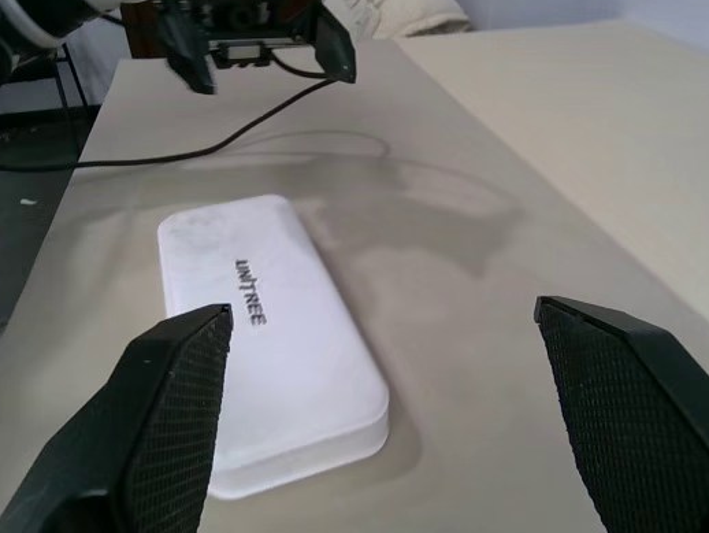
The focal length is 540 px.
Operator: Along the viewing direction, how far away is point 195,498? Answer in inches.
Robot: About 3.0 in
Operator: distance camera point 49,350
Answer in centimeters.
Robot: About 29.0 cm
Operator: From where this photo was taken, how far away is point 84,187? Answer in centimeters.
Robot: About 42.9 cm
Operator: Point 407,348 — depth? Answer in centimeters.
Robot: About 28.5 cm
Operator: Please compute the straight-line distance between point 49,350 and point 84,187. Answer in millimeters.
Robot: About 185 mm
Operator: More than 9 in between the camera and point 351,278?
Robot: Yes
